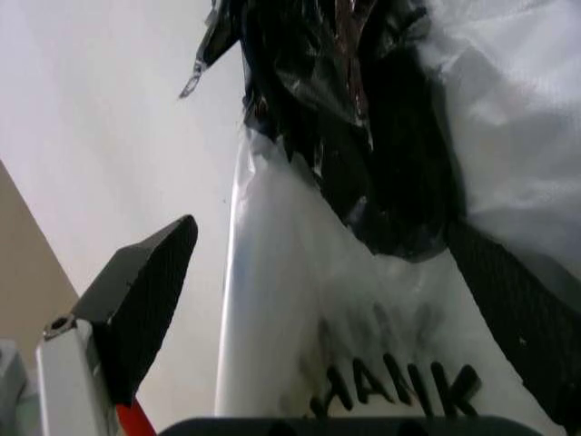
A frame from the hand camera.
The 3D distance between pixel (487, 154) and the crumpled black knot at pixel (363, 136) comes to 3.9 cm.
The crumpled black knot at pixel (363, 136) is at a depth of 10.8 cm.
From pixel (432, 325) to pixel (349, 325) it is 5.0 cm.
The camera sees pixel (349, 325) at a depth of 16.9 cm.
